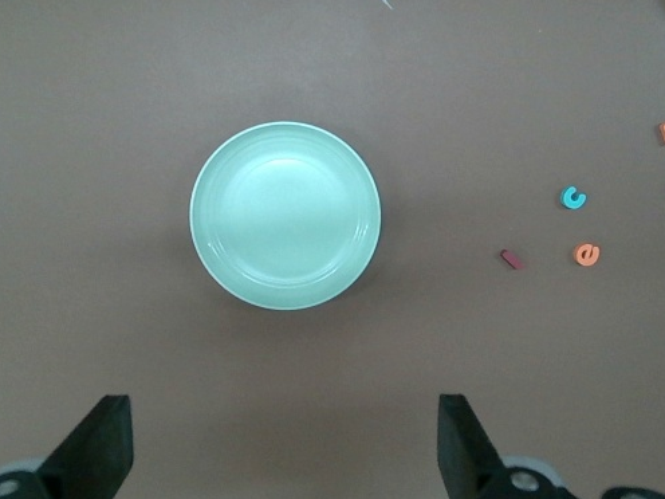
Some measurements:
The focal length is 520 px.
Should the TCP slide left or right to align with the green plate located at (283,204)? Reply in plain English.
Aligning the TCP with the green plate requires a shift to the left.

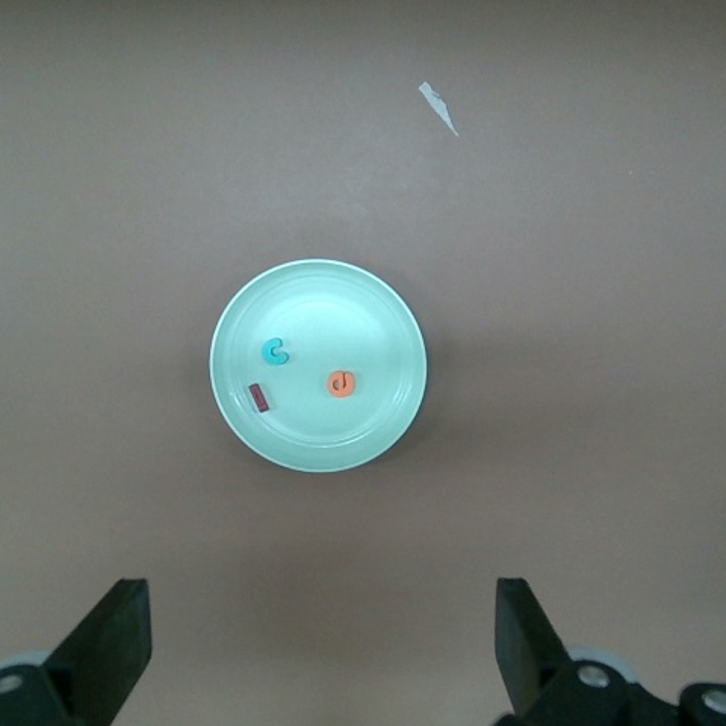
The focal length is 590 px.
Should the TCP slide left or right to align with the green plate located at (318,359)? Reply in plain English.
Aligning the TCP with the green plate requires a shift to the left.

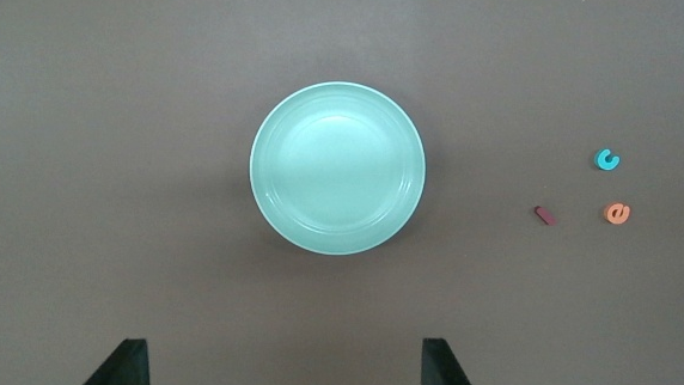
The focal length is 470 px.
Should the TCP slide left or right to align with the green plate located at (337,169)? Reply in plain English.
Aligning the TCP with the green plate requires a shift to the right.

